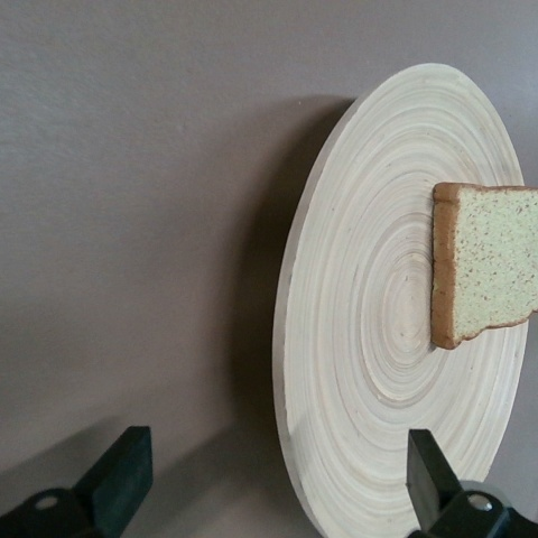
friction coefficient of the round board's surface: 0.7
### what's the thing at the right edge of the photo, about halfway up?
it's a slice of bread with a brown crust.

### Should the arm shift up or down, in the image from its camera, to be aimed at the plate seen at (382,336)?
up

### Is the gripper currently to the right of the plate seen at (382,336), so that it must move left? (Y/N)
N

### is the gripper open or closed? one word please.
open

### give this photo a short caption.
bread on a round wooden board

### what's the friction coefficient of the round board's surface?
the friction coefficient of the board's surface is 0.7.

